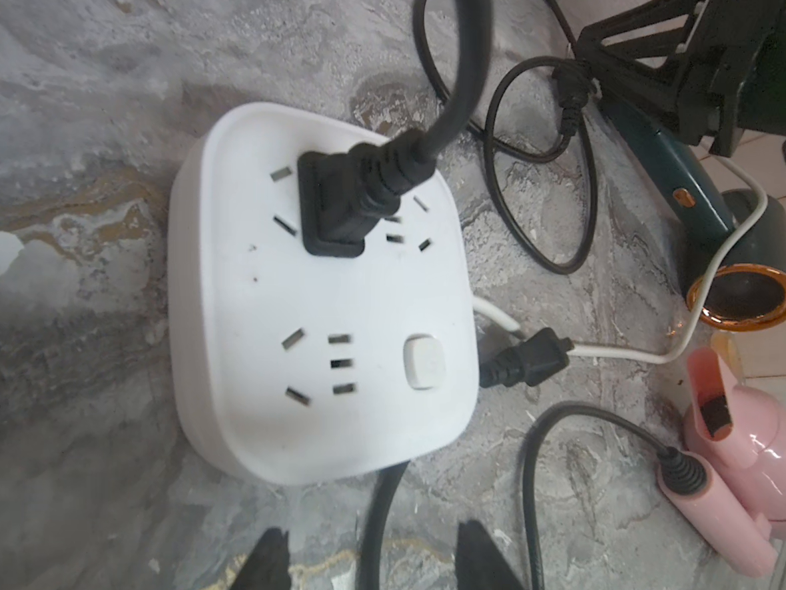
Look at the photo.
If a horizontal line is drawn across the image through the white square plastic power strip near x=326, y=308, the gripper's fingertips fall below it.
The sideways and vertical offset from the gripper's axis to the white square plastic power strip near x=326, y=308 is 13 millimeters to the left and 30 millimeters up.
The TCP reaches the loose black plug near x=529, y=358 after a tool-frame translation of 67 millimeters to the right, 25 millimeters down and 98 millimeters forward.
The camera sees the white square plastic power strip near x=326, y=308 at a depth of 120 millimeters.
